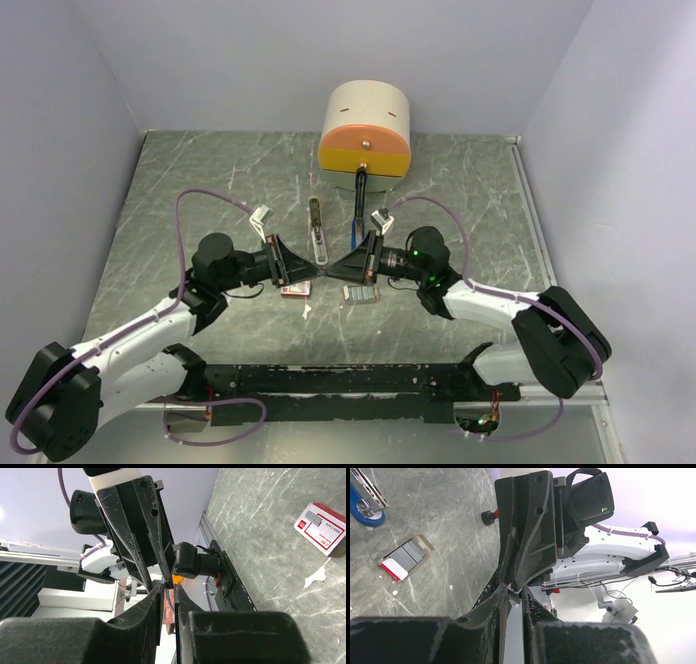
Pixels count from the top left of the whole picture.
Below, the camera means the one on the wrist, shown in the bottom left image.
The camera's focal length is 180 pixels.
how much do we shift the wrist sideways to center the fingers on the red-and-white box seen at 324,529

180 millimetres to the right

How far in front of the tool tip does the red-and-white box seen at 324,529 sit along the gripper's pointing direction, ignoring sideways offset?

roughly 84 millimetres

